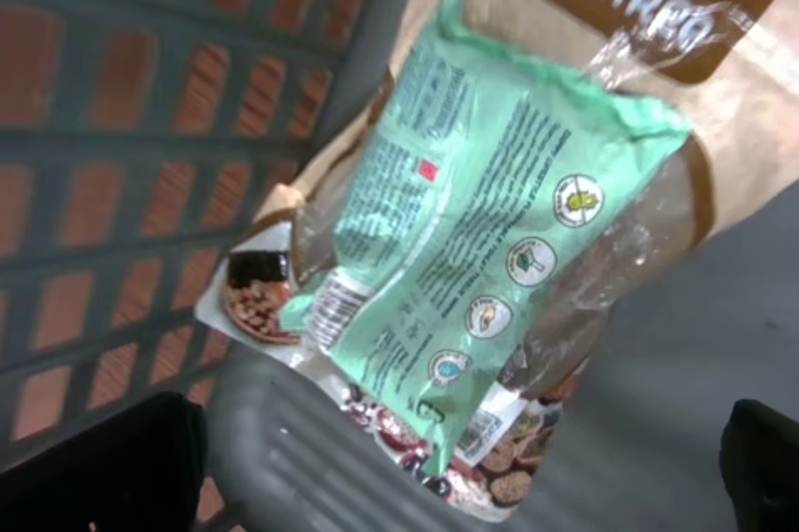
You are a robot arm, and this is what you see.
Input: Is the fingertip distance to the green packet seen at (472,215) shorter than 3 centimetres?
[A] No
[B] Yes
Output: A
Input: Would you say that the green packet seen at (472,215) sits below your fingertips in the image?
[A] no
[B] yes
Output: A
